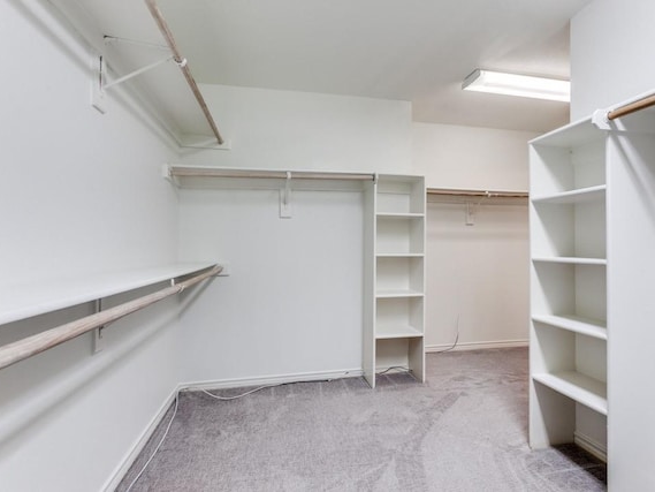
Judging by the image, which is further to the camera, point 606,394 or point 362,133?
point 362,133

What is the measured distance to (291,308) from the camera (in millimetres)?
2910

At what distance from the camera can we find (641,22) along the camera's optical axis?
154 cm

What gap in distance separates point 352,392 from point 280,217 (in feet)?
5.23

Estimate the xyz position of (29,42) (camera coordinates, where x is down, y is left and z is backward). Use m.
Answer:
(-0.68, 0.99, -1.14)

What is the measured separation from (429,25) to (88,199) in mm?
2118

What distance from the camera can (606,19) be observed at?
1.71m

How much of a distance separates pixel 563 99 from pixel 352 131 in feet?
6.00

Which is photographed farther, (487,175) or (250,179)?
(487,175)

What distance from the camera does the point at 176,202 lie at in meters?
2.70

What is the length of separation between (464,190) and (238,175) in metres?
2.13

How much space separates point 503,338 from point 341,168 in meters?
2.72

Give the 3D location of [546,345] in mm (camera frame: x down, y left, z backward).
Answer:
(591, -1310, -1888)

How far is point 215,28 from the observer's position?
2081 mm

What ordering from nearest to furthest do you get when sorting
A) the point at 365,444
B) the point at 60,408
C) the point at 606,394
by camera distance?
the point at 60,408 → the point at 606,394 → the point at 365,444

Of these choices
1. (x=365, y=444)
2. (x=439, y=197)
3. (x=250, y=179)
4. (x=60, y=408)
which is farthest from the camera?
(x=439, y=197)

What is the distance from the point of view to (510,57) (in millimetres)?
2330

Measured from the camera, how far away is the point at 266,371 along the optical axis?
9.38 feet

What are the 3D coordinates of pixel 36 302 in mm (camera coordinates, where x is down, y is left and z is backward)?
(124, 638, -747)

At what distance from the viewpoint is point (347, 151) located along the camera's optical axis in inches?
117

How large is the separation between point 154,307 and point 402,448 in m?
1.76

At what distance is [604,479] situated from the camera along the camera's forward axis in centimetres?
162

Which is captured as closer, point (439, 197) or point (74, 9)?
point (74, 9)
